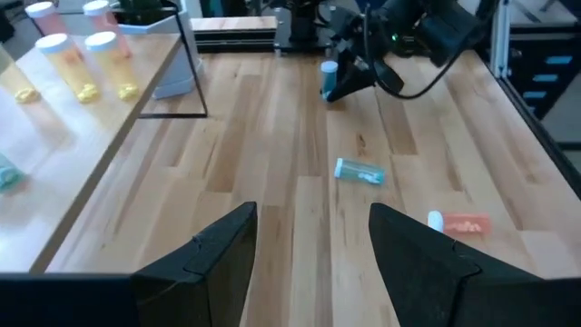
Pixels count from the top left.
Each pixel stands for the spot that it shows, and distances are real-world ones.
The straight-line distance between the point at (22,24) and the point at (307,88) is 147 in.
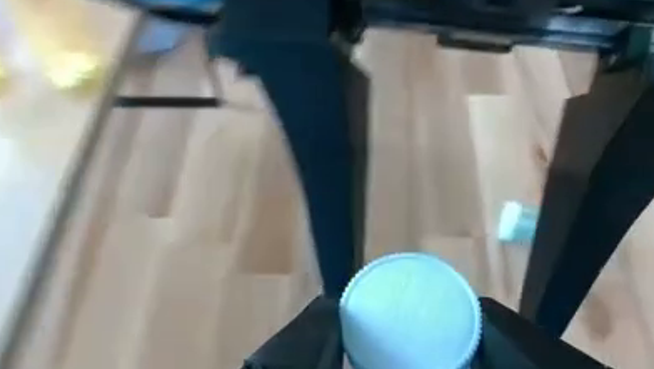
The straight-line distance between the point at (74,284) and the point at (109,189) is 3 in.
